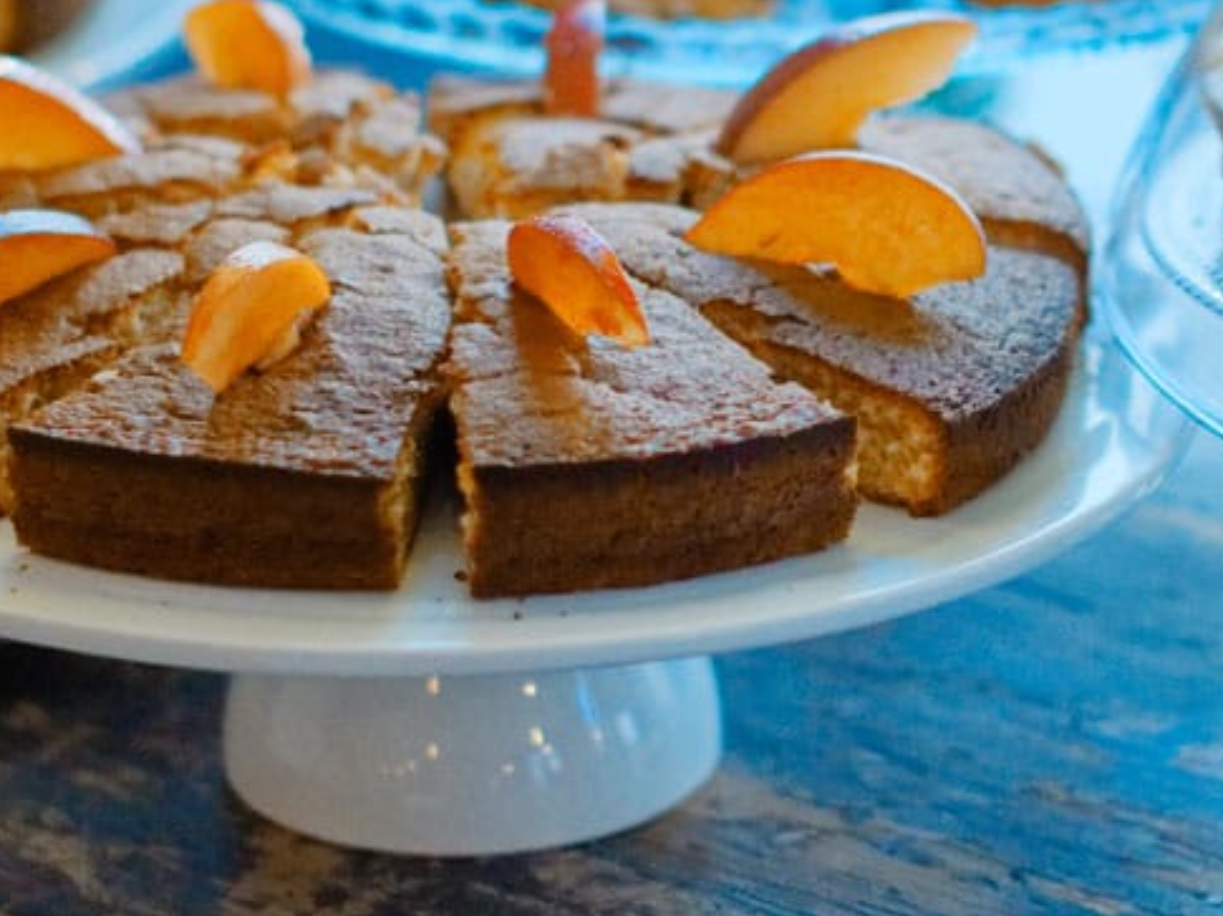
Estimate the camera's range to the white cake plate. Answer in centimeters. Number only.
85.3
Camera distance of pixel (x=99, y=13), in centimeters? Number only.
123.8
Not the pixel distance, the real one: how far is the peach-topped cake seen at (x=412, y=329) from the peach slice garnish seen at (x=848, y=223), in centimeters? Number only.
9.0
